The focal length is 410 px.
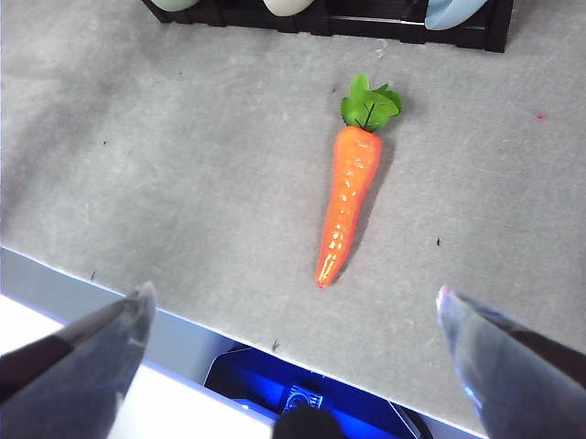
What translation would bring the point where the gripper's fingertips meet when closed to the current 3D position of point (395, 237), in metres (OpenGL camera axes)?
(0.082, 0.009, -0.222)

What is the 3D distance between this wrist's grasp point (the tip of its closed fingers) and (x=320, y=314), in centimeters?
23.1

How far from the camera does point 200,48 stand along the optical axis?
49.2 centimetres

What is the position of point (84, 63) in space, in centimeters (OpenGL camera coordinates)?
(-28.6, 20.6, -55.1)

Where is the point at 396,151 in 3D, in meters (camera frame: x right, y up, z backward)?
(0.088, 0.061, -0.377)

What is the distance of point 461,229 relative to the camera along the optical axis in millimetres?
340

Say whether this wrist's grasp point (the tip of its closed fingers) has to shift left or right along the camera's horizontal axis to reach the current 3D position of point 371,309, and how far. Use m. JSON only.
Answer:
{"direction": "right", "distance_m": 0.059}

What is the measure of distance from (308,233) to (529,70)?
239mm

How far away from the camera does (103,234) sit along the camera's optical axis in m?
0.46

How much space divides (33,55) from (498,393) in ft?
2.33

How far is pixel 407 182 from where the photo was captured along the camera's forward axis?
365mm

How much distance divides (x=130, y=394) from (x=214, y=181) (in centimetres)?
21.8

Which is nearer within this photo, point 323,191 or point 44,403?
point 44,403

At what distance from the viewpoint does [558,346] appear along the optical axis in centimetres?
9.5

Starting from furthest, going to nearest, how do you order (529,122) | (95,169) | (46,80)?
(46,80)
(95,169)
(529,122)

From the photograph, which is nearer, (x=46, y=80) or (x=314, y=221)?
(x=314, y=221)

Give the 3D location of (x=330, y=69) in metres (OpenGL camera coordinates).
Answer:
(0.032, 0.153, -0.425)

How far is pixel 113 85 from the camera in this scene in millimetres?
520

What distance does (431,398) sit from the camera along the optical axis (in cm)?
31.1

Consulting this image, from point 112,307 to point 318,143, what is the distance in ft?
1.04

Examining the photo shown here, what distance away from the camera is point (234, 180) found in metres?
0.42

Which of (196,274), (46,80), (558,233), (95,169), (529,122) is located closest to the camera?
(558,233)

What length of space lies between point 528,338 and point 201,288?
339 mm

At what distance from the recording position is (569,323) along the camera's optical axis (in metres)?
0.30

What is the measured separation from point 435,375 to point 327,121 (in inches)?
9.76

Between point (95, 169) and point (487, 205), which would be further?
point (95, 169)

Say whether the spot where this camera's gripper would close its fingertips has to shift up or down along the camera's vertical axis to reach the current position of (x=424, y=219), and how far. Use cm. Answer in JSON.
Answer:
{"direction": "up", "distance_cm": 2.5}
